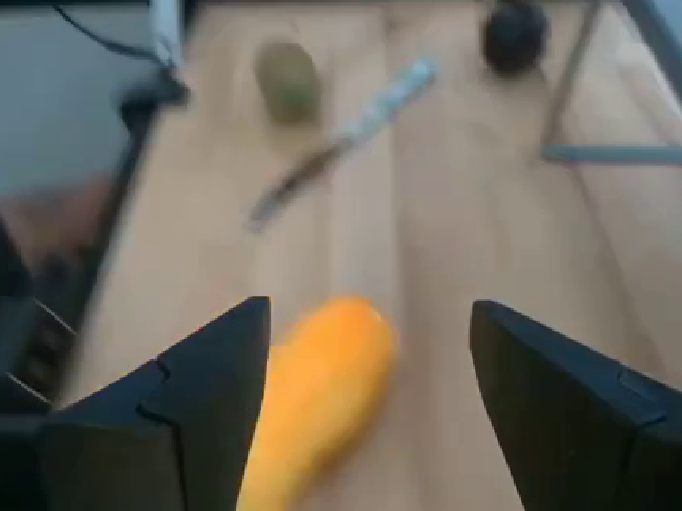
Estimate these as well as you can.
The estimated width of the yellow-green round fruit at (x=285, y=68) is two inches.
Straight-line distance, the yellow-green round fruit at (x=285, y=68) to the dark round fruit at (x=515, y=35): eight inches.
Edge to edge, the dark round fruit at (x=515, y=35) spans two inches.
